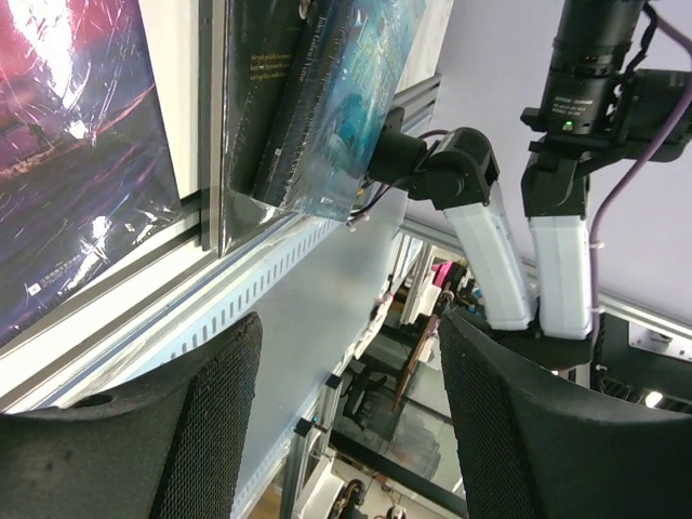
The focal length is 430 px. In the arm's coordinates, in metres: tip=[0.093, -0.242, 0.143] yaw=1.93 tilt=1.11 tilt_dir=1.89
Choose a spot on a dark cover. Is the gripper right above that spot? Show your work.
Dark cover: at (88, 181)
Going straight down, the gripper lands at: (100, 209)
Error right in the image ≈ 0.002 m
Error up in the image ≈ 0.014 m
Image right, in the arm's axes = (cos(yaw), sin(yaw)) = (cos(1.93), sin(1.93)) = (-0.352, 0.936)
Image up, in the arm's axes = (-sin(yaw), cos(yaw)) = (-0.936, -0.352)
Move = error right × image right + error up × image up = 0.002 × (-0.352, 0.936) + 0.014 × (-0.936, -0.352) = (-0.014, -0.003) m
New position = tip + move = (0.093, -0.242) + (-0.014, -0.003) = (0.079, -0.245) m
Distance to move = √((-0.014)² + (-0.003)²) = 0.014 m
Lined up (within 0.02 m)? 0.014 < 0.02, so yes
